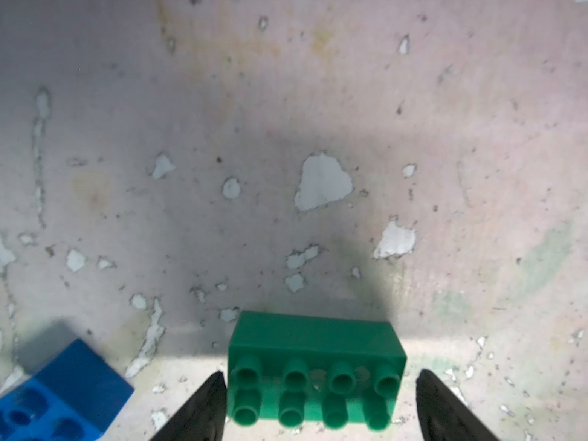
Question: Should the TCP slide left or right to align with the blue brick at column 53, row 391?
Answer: left

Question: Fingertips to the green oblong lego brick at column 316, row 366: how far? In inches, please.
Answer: 0.4

